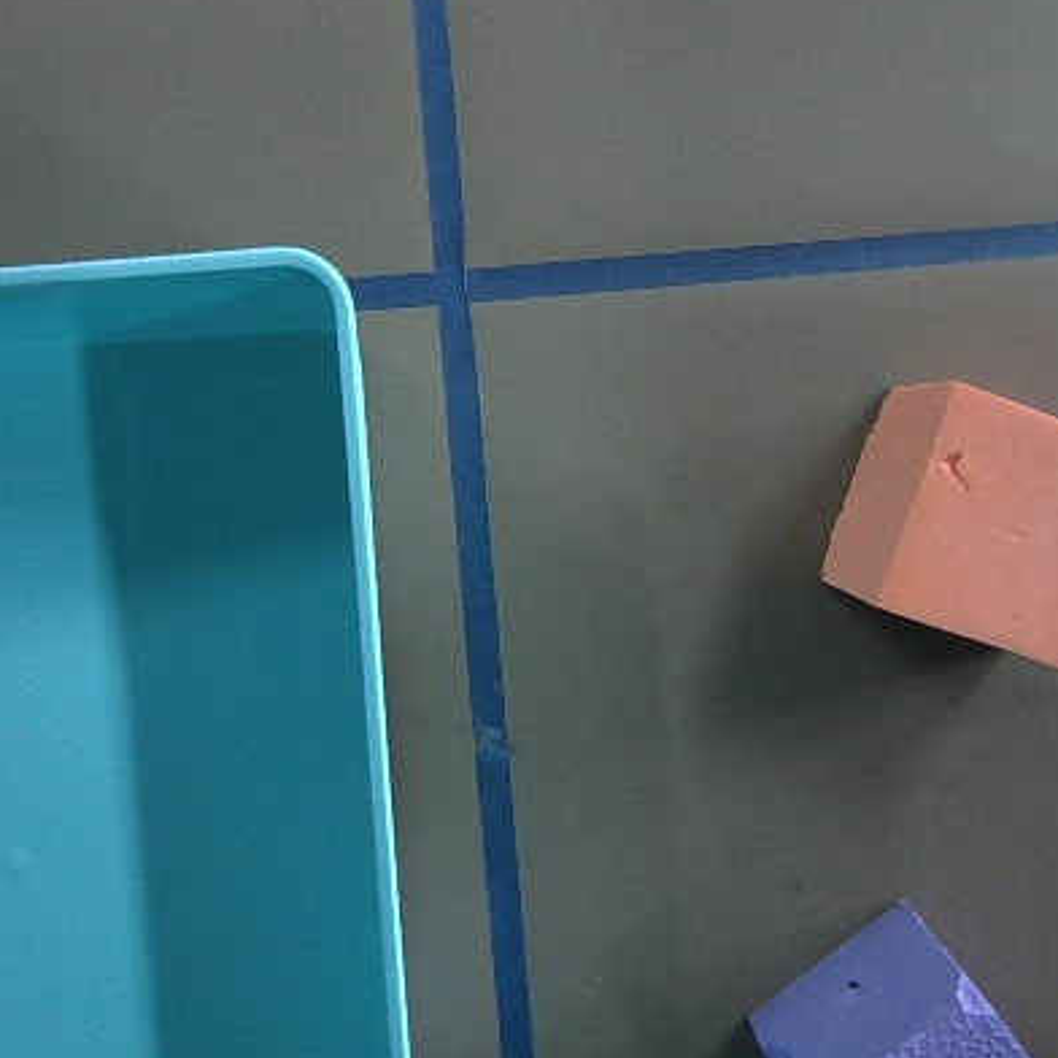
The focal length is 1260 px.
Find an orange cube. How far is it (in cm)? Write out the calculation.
Position in the image: (1002, 527)
Endpoints: (959, 636), (1039, 412)
Span in pixels = sqrt((1039 - 959)^2 + (636 - 412)^2) = 238 px
Physical span ≈ 6.0 cm
Distance from the camera = focal length * physical span / span in pixels = 1260 * 6.0 / 238 = 31.8 cm
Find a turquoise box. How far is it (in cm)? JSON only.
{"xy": [4, 681], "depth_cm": 36.7}
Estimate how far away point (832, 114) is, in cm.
37.1
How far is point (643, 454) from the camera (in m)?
0.373
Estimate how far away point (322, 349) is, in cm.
36.7
